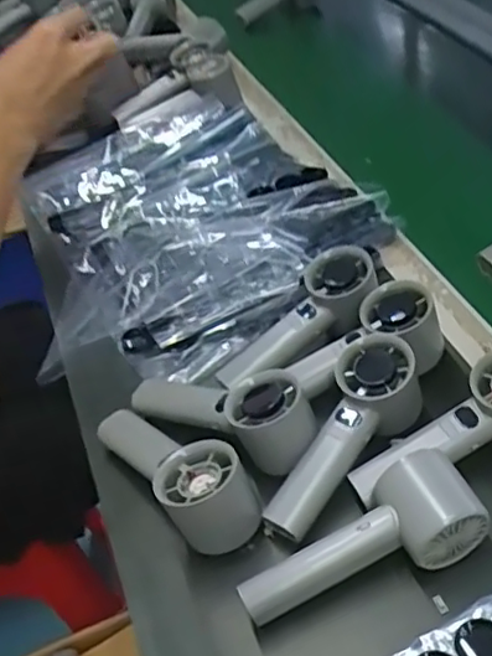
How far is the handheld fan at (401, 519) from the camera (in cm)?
43.8
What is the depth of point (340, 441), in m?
0.469
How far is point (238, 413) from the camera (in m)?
0.497
